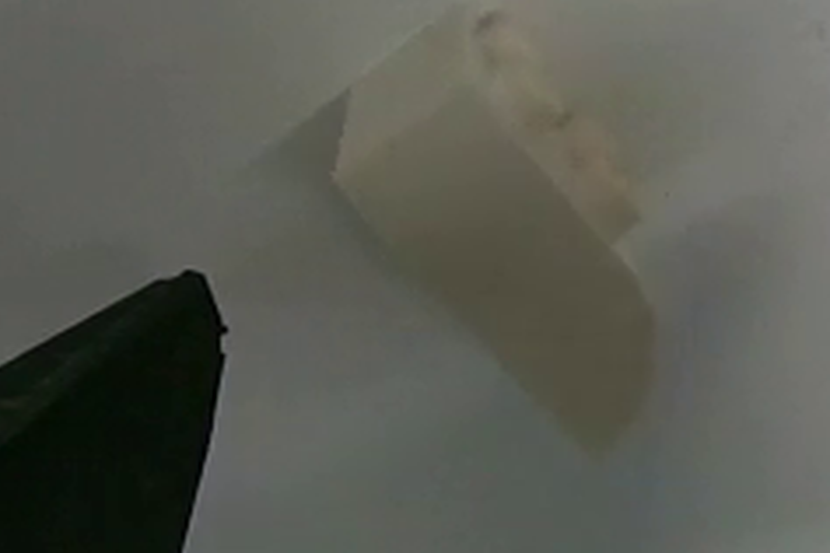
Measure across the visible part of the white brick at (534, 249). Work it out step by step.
Real size ~ 5.3 cm
Opposite edges: (390, 56), (646, 397)
Size in the image = sqrt((646 - 390)**2 + (397 - 56)**2) = 426 px
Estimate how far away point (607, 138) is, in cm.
18.1
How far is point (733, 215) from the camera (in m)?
0.190
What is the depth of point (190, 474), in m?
0.140
